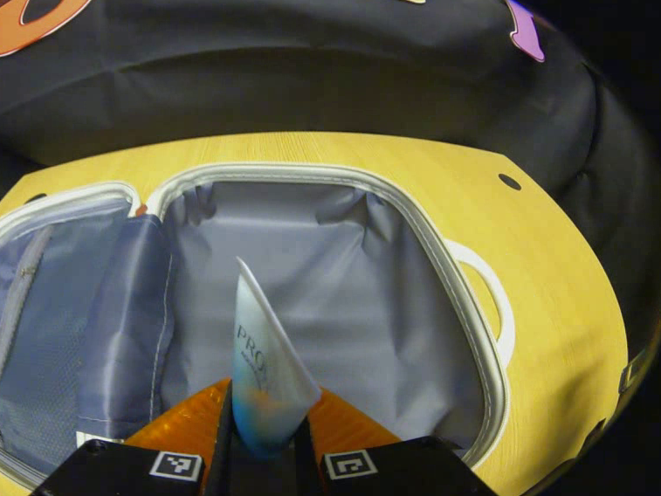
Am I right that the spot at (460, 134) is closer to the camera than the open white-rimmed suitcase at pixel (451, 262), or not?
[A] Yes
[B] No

[B] No

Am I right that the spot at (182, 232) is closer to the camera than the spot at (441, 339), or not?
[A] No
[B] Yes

[A] No

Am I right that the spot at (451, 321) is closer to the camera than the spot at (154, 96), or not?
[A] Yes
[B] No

[A] Yes

